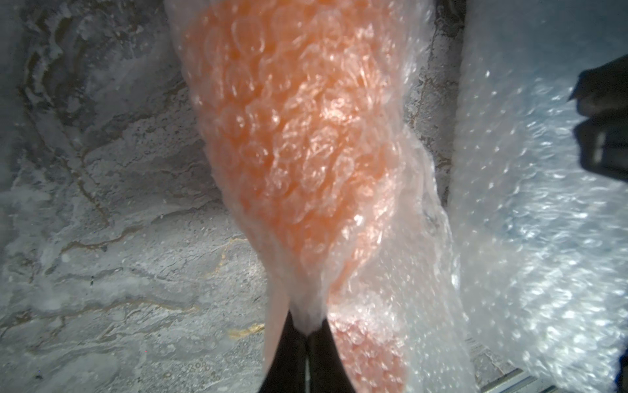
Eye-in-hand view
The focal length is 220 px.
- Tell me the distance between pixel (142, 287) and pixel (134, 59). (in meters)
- Roughly 0.132 meters.
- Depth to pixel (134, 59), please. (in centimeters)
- Roughly 12.3 centimeters.
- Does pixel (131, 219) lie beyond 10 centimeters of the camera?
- Yes.
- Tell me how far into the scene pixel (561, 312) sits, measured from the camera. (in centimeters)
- Roughly 12.6 centimeters.
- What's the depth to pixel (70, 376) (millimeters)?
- Roughly 147 millimeters.
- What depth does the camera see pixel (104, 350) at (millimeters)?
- Roughly 148 millimeters.
